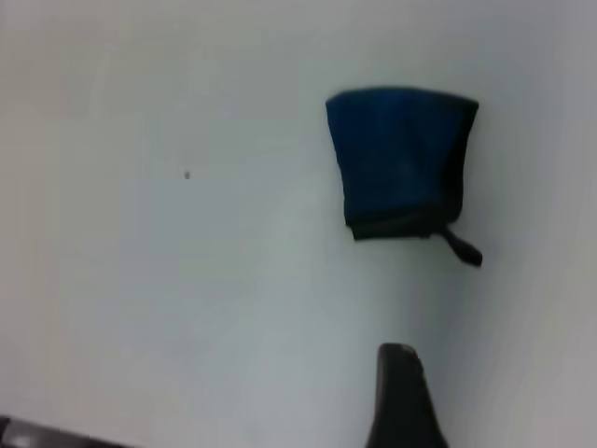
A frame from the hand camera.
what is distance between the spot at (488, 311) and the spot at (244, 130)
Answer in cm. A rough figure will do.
About 24cm

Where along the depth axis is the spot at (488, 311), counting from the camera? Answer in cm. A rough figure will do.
About 45cm

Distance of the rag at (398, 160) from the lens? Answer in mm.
About 429mm

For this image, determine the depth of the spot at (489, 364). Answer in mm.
About 452mm

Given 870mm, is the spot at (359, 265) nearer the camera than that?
Yes

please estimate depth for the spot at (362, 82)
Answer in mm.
About 438mm

